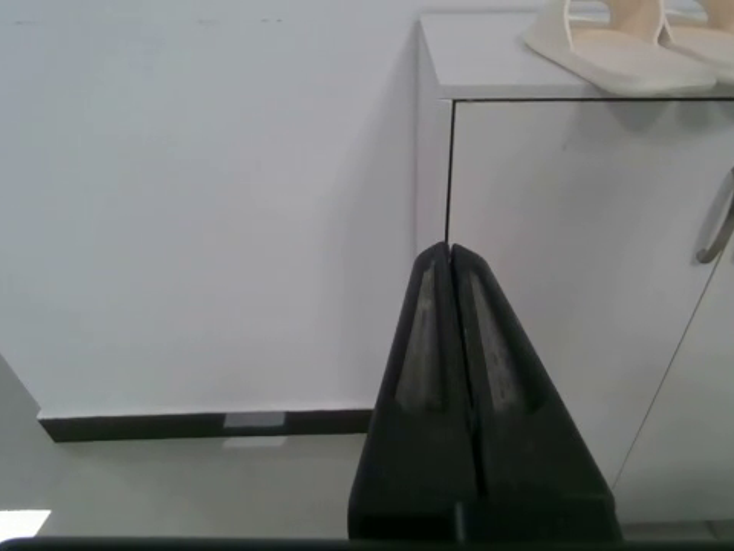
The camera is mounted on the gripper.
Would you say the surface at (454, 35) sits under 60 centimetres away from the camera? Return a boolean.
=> True
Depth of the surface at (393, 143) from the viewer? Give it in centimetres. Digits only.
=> 44.2
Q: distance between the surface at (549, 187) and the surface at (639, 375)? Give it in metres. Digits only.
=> 0.204
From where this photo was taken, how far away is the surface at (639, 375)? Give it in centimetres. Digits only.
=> 37.3
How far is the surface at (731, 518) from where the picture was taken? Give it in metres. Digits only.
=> 0.538
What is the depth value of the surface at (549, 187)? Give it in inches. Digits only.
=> 10.3
